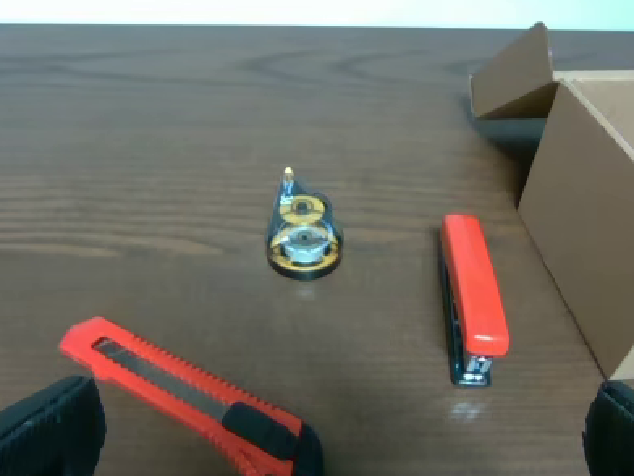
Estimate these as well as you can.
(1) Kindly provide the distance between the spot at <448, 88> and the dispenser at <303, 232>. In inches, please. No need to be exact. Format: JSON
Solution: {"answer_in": 10}
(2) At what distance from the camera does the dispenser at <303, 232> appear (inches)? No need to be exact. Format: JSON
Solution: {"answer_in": 12}
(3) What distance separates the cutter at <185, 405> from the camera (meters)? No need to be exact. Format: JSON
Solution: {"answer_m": 0.24}
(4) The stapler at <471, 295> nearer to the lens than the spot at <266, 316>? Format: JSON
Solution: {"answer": true}
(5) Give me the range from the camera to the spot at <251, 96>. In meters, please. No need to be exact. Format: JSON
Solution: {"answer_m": 0.46}
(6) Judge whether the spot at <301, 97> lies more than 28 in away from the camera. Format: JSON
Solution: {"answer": false}
